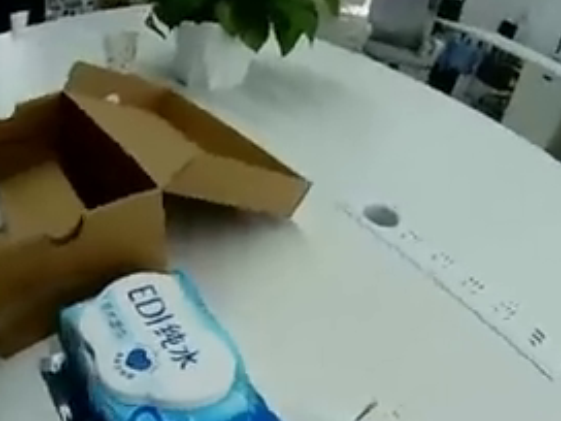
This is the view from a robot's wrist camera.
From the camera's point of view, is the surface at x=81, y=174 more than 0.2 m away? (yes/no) Yes
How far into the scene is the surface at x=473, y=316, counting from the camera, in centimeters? It's 36.6 cm away.
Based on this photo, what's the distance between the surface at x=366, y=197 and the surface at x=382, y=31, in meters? Close to 3.434 m.
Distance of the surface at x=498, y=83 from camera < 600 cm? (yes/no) Yes
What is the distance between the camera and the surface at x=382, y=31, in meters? Depth: 3.479 m.
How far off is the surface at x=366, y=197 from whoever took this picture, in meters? I'd say 0.509 m.
